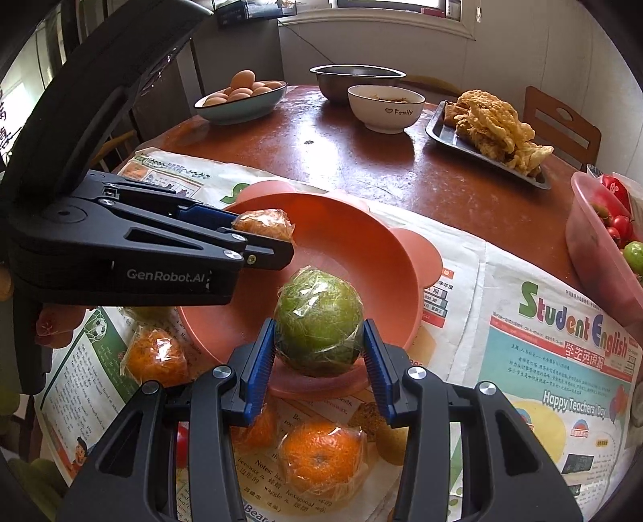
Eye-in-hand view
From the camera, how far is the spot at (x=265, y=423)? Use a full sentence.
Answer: The spot at (x=265, y=423) is at a depth of 0.092 m.
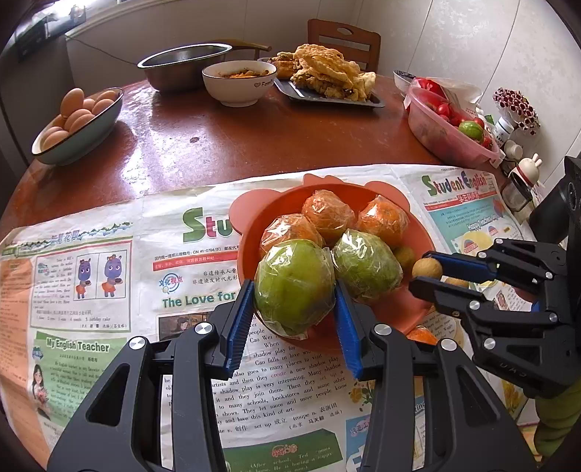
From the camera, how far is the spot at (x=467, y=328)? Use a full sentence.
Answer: The spot at (x=467, y=328) is at a depth of 0.095 m.
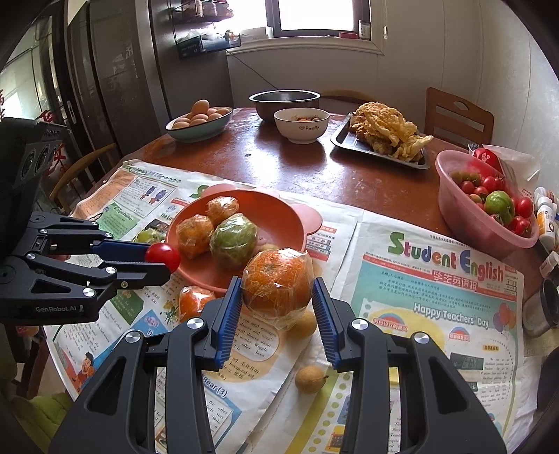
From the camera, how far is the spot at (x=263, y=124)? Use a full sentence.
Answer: The spot at (x=263, y=124) is at a depth of 0.525 m.
